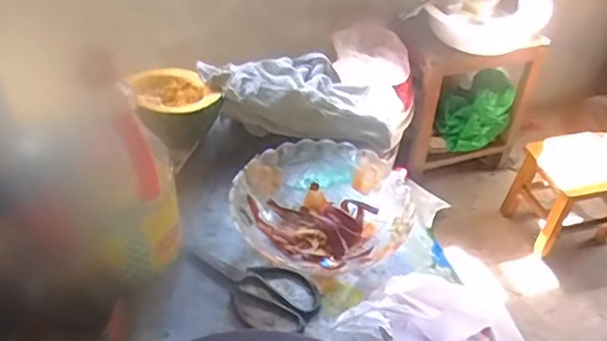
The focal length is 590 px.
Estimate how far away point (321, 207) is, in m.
0.727
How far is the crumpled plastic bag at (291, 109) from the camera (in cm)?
93.9
